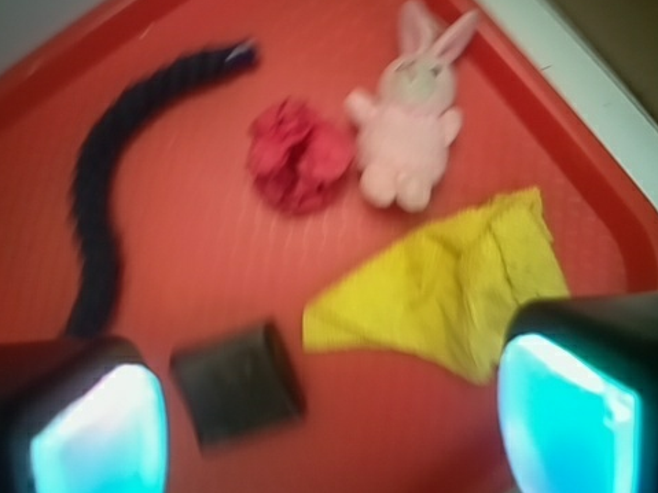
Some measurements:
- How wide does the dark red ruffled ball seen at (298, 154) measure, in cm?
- 4.3 centimetres, roughly.
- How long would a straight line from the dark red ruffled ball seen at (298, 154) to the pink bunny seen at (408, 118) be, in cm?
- Around 4.9 centimetres, point to point.
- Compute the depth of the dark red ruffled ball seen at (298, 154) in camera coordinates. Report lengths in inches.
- That's 7.4 inches.
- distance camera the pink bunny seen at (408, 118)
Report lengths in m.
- I'd say 0.194 metres.
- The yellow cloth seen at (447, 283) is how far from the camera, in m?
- 0.193 metres, roughly.
